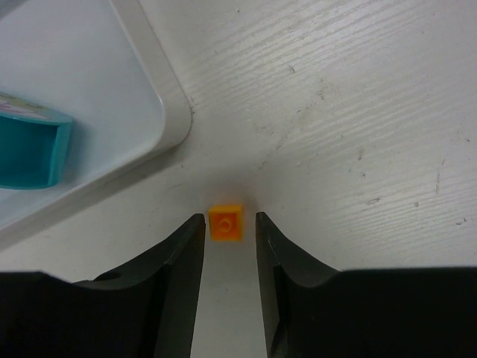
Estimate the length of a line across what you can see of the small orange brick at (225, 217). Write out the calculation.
Real size ≈ 1.9 cm
Edge pixels: (225, 204), (225, 241)
Size in pixels = 241 - 204 = 37 px
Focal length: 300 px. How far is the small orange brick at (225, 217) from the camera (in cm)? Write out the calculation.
Distance = focal length * real size / size in pixels = 300 * 1.9 / 37 = 15.4 cm
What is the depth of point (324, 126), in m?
0.142
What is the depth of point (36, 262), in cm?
18.0
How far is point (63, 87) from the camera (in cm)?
15.2
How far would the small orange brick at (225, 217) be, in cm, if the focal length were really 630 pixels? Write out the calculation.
Distance = focal length * real size / size in pixels = 630 * 1.9 / 37 = 32.4 cm
